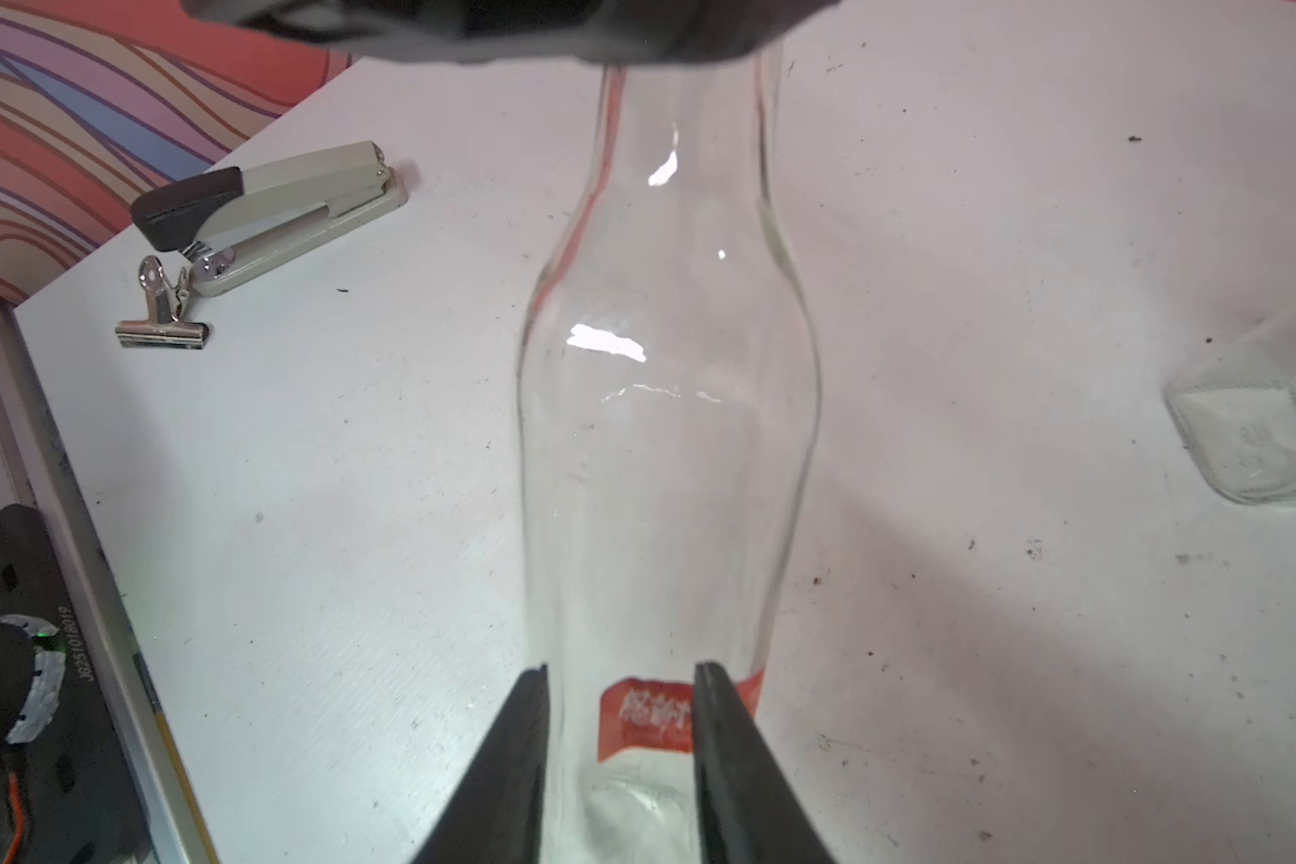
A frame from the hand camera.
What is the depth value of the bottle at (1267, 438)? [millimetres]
Maybe 230 millimetres.
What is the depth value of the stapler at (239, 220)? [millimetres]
Maybe 339 millimetres.
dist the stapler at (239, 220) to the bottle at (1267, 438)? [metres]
The distance is about 0.536 metres.
